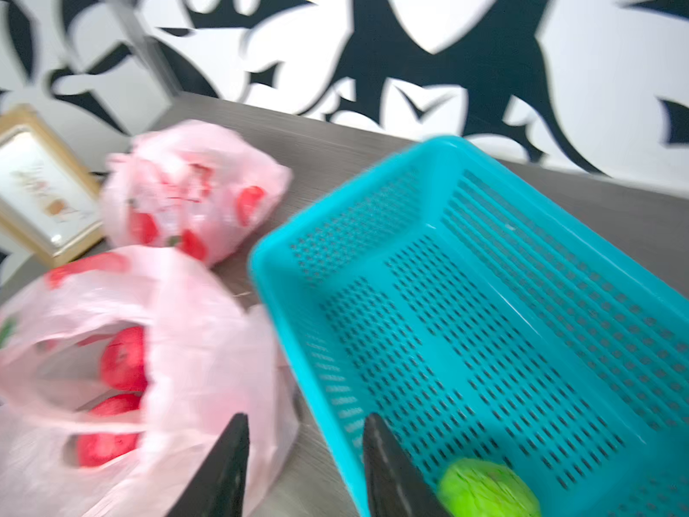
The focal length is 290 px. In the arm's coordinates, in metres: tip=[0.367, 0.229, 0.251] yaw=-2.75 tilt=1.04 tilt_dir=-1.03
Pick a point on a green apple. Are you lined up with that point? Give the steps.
Green apple: pixel (488, 490)
Spot straight below the gripper: (356, 440)
Offset right in the image ≈ 0.088 m
Offset up in the image ≈ -0.028 m
Image right, in the arm's axes = (cos(yaw), sin(yaw)) = (cos(-2.75), sin(-2.75)) = (-0.924, -0.382)
Image up, in the arm's axes = (-sin(yaw), cos(yaw)) = (0.382, -0.924)
Move = offset right · image right + offset up · image up = 0.088 · (-0.924, -0.382) + (-0.028) · (0.382, -0.924) = (-0.092, -0.008) m
New position = tip + move = (0.367, 0.229) + (-0.092, -0.008) = (0.275, 0.221) m
Length of the move = √((-0.092)² + (-0.008)²) = 0.092 m
Lined up (within 0.02 m)? 0.092 ≥ 0.02, so no
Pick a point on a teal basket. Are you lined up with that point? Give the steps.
Teal basket: pixel (494, 313)
Spot straight below the gripper: (356, 440)
Offset right in the image ≈ 0.146 m
Offset up in the image ≈ 0.116 m
Image right, in the arm's axes = (cos(yaw), sin(yaw)) = (cos(-2.75), sin(-2.75)) = (-0.924, -0.382)
Image up, in the arm's axes = (-sin(yaw), cos(yaw)) = (0.382, -0.924)
Move = offset right · image right + offset up · image up = 0.146 · (-0.924, -0.382) + 0.116 · (0.382, -0.924) = (-0.091, -0.163) m
New position = tip + move = (0.367, 0.229) + (-0.091, -0.163) = (0.276, 0.066) m
Length of the move = √((-0.091)² + (-0.163)²) = 0.187 m
Lined up (within 0.02 m)? 0.187 ≥ 0.02, so no
